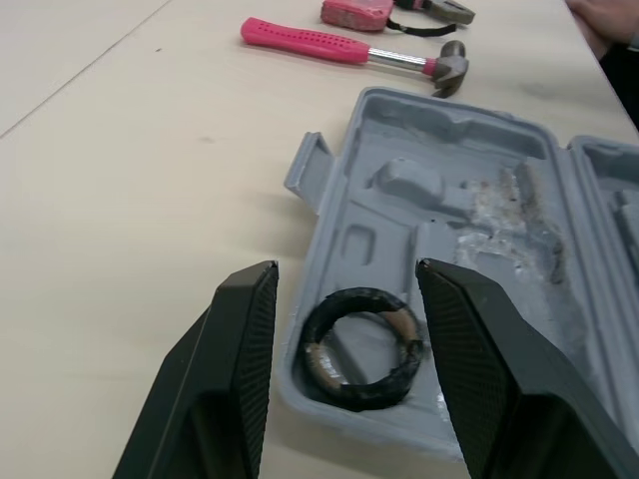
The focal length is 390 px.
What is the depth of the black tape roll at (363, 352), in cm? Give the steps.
Actual span ≈ 4.4 cm
Opposite edges: (356, 288), (370, 409)
Apparent span = √((370 - 356)² + (409 - 288)²) = 122 px
Depth = focal length × actual span / apparent span = 390 × 4.4 / 122 = 14.1 cm
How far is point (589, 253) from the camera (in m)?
0.18
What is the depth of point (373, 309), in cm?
15.2
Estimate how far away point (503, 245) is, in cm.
18.7
